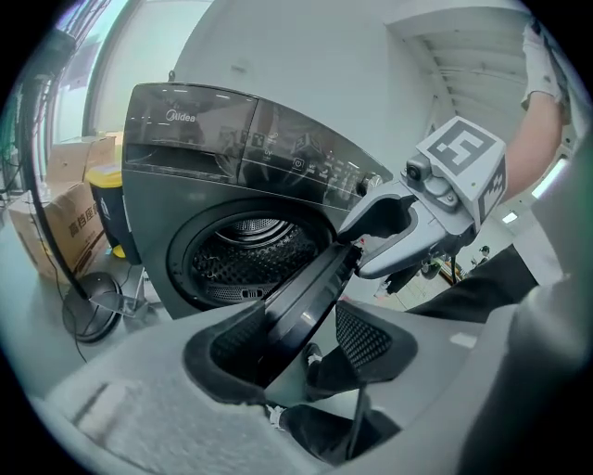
more remote of the surface at column 391, row 195 and the surface at column 258, row 134:
the surface at column 258, row 134
the drum camera range:
464 millimetres
camera depth of the surface at column 360, row 305:
72 millimetres
